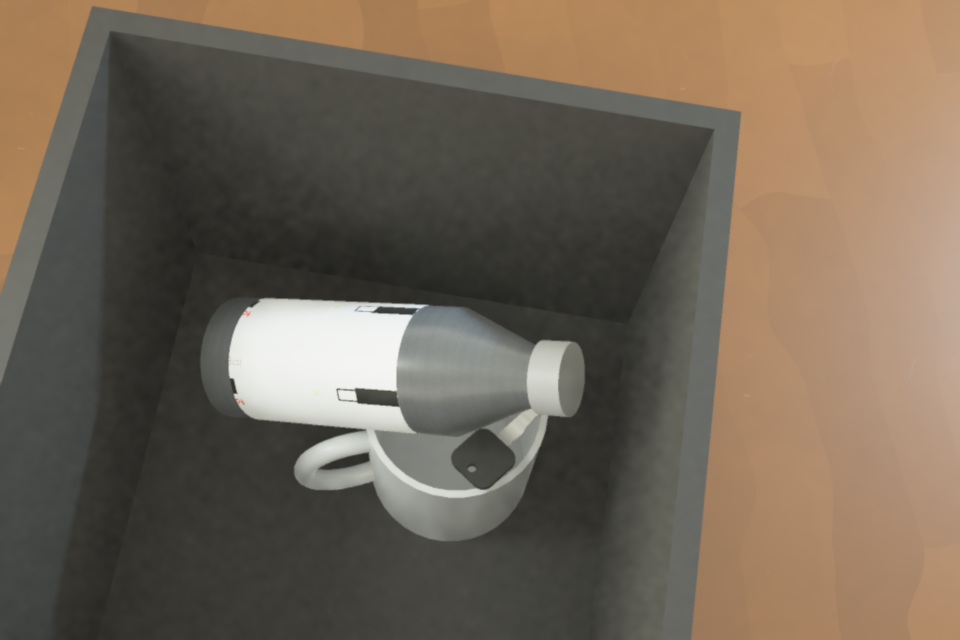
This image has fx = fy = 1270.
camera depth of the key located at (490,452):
0.561 m
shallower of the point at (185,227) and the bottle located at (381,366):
the bottle located at (381,366)
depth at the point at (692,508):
0.443 m
